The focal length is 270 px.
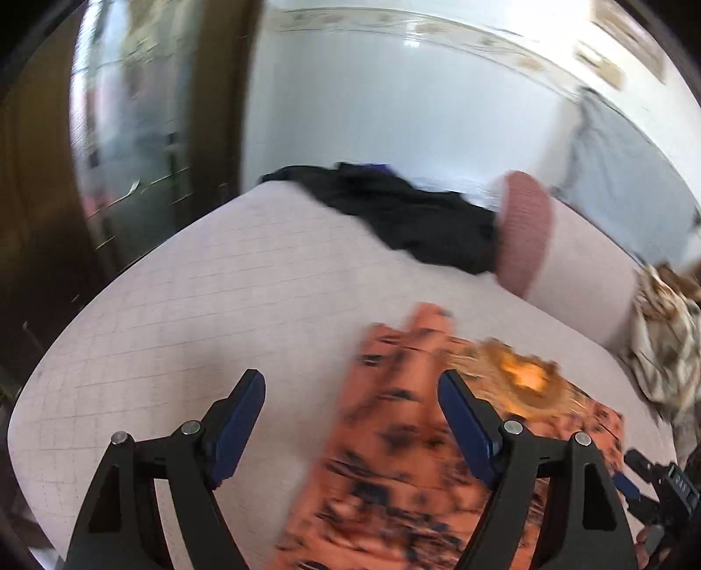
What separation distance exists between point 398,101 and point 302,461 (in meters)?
0.874

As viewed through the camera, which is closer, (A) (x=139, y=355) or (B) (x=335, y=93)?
(A) (x=139, y=355)

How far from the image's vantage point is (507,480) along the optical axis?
4.8 cm

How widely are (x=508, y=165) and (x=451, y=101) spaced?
0.249 m

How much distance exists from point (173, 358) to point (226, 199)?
2.719 feet

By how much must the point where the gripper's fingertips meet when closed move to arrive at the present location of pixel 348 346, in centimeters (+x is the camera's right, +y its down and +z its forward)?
(0.0, 1.4, 15.3)

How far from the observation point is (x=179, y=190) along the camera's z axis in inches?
26.19

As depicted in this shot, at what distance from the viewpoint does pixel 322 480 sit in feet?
0.576

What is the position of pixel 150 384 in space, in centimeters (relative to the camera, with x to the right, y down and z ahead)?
(-18.6, 7.9, 19.3)

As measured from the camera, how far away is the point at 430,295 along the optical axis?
0.384 metres

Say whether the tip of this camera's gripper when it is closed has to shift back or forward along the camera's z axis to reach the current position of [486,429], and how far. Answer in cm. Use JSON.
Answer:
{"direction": "back", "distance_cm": 6.0}

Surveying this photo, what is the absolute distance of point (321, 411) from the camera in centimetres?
22.5

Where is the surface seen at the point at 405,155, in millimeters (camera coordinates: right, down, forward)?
(175, -448, 734)

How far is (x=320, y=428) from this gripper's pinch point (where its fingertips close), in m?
0.115

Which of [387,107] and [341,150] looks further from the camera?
[341,150]

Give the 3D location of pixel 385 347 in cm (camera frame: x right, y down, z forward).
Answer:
(4.0, 5.1, 28.9)

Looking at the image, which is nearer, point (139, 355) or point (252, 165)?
point (139, 355)

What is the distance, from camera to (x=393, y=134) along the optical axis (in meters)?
0.707

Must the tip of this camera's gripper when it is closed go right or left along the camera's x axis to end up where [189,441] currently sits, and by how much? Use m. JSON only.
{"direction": "left", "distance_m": 0.047}

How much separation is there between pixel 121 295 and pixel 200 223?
19.2 centimetres

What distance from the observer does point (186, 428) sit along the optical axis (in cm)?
6.7

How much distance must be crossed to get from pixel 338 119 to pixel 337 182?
0.394m

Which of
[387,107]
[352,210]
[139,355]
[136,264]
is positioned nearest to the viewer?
[139,355]

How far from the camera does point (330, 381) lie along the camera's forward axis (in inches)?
9.80

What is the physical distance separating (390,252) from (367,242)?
0.137 feet

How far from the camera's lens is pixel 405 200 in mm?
446

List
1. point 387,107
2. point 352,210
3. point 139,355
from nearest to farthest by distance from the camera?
point 139,355, point 352,210, point 387,107
